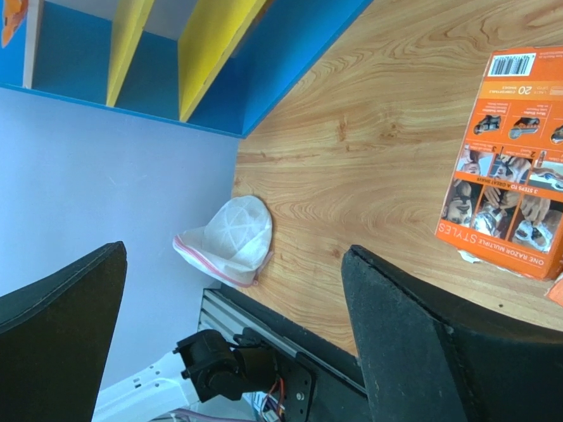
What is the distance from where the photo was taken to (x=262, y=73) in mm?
768

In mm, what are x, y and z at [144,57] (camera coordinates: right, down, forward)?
(-260, -291, 742)

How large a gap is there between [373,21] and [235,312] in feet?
1.76

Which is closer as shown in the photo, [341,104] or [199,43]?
[341,104]

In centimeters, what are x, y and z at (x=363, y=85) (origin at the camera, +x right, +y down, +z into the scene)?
(10.7, -16.7, 55.4)

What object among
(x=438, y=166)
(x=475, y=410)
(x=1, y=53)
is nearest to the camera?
(x=475, y=410)

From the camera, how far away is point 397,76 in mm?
507

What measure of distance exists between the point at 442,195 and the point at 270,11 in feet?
1.73

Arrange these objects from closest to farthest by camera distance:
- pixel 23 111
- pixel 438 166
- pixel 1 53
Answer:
pixel 438 166, pixel 1 53, pixel 23 111

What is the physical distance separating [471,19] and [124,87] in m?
0.54

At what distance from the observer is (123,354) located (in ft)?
2.66

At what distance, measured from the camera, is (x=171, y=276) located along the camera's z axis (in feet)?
2.79

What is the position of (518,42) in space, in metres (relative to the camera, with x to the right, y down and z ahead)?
(0.212, -0.152, 0.390)

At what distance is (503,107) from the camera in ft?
1.21

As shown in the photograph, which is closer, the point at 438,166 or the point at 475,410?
the point at 475,410

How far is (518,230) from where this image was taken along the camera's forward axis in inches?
13.65

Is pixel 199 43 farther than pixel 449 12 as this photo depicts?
Yes

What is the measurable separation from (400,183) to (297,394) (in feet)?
1.06

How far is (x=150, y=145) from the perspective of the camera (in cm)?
79.9

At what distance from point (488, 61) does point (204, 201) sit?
594 mm

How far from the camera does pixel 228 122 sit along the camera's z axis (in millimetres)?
798

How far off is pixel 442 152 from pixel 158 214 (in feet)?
1.87

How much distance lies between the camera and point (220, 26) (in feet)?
2.05
